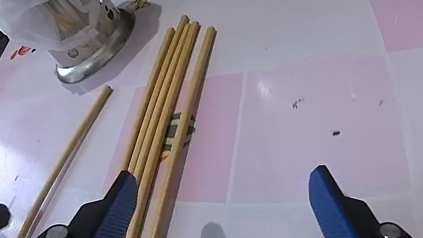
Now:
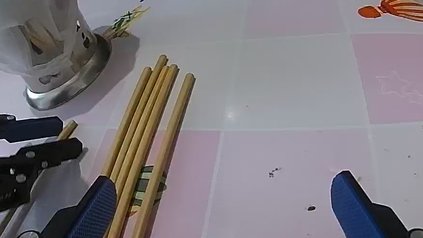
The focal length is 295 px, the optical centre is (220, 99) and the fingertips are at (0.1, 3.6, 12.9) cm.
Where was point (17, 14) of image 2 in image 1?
out of view
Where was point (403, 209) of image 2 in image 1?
out of view
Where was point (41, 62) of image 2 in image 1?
[69, 36]
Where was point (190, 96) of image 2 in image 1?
[212, 47]
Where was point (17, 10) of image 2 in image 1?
out of view
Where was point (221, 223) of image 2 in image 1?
[248, 155]
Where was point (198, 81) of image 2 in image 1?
[219, 33]
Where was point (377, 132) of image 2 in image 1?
[394, 58]
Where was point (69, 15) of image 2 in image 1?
out of view
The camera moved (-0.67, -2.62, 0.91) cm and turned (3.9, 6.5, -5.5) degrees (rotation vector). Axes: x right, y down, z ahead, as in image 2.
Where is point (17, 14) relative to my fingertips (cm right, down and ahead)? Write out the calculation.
In image 1: out of view, so can't triangulate
Depth ≈ 18.8 cm
Right of the camera ≈ -16.3 cm
Down from the camera ≈ -6.9 cm
From the fingertips = (right, down, depth) - fingertips = (-16.3, -6.9, 18.8) - (0.1, 3.6, 12.9) = (-16.4, -10.5, 5.9) cm
Between the fingers? no
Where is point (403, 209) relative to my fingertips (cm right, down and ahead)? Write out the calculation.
In image 1: out of view, so can't triangulate
Depth ≈ 13.5 cm
Right of the camera ≈ 10.4 cm
Down from the camera ≈ 6.2 cm
From the fingertips = (right, down, depth) - fingertips = (10.4, 6.2, 13.5) - (0.1, 3.6, 12.9) = (10.3, 2.6, 0.6) cm
Between the fingers? no
